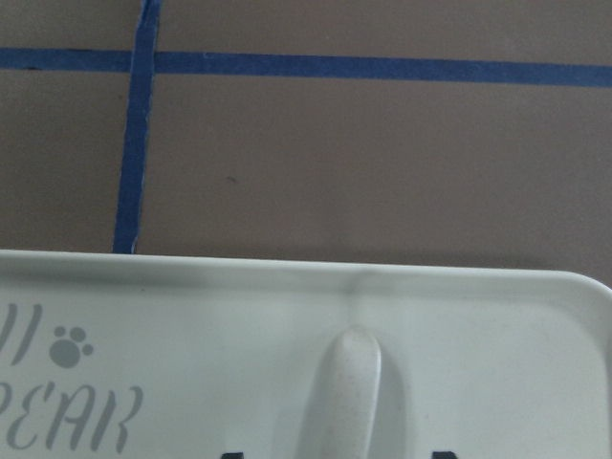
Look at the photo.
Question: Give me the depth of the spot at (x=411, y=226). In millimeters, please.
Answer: Around 179 mm.

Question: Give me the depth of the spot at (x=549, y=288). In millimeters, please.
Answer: Around 168 mm.

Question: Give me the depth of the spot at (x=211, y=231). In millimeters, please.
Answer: Around 178 mm.

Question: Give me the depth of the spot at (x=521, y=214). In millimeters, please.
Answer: Around 180 mm.

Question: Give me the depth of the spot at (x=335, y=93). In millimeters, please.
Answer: Around 188 mm.

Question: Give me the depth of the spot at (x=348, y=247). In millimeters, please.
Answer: Around 178 mm.

